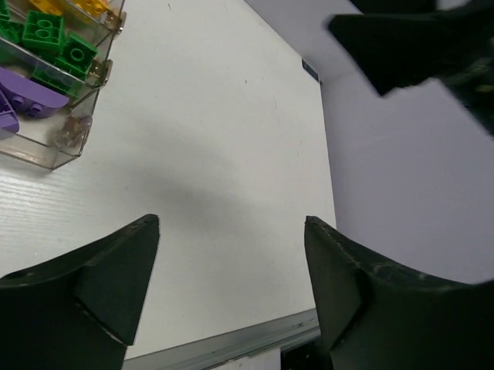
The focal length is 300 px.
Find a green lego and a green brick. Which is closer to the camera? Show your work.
Green lego: at (43, 30), depth ≈ 30.7 cm
Green brick: at (79, 53), depth ≈ 34.4 cm
Comparison: 30.7 < 34.4
Answer: green lego
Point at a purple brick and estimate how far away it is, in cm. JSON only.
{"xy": [29, 98], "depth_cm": 28.8}
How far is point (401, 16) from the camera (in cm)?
22.6
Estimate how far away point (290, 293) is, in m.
0.627
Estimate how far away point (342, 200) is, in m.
0.922
